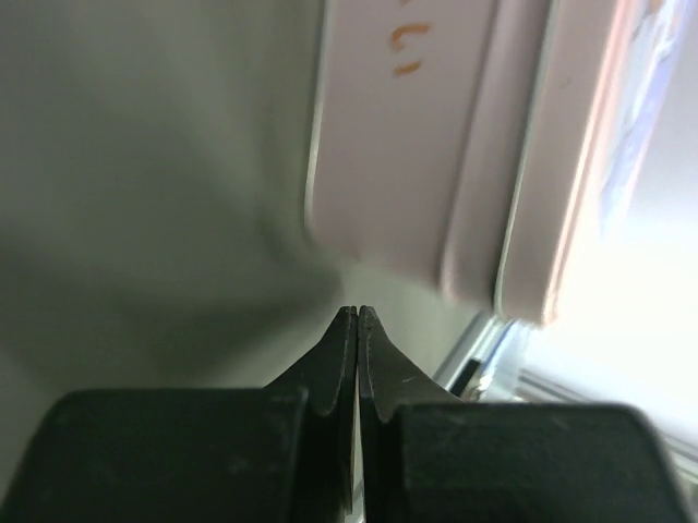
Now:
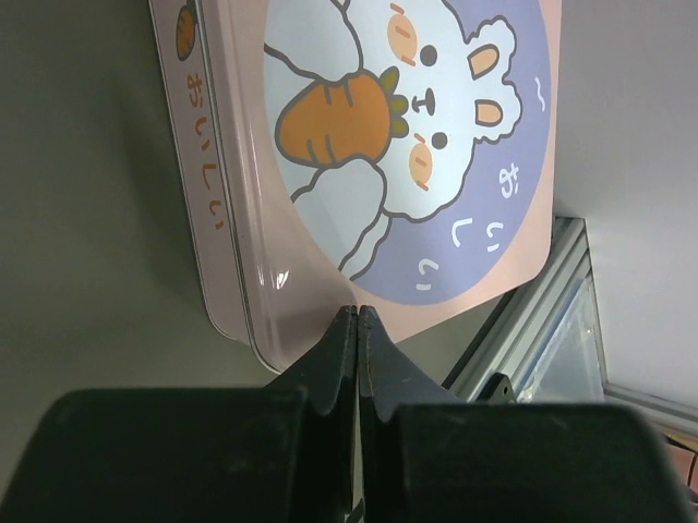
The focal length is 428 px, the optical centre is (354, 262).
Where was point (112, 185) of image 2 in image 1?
[241, 65]
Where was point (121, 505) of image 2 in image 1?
on the gripper
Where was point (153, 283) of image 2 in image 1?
[251, 231]
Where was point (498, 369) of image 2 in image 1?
[473, 357]
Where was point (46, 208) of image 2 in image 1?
[146, 75]
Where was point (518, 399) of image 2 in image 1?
on the gripper
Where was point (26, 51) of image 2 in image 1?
out of view
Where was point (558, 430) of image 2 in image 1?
on the gripper
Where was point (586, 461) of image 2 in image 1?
on the gripper
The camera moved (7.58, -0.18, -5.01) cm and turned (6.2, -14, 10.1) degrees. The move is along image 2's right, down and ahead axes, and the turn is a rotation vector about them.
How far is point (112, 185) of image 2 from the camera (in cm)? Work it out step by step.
Same point in image 1: (241, 65)
Lens distortion: small
With the camera's turn undone = (241, 65) rotated by (-6.2, 14, -10.1) degrees = (324, 137)
Shift in x = 324 - 112 = 212 px
Pixels from centre = 324 - 354 = -30 px
Depth = (focal length * move right - pixels from centre * move ahead) / shift = (428 * 7.58 - (-30) * (-5.01)) / 212 = (3244.24 - 150.3) / 212 = 3093.94 / 212 = 14.6 cm
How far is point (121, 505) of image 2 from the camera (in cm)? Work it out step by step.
Same point in image 1: it moves with the camera, so can't triangulate
Depth by eye ~ 2.9 cm
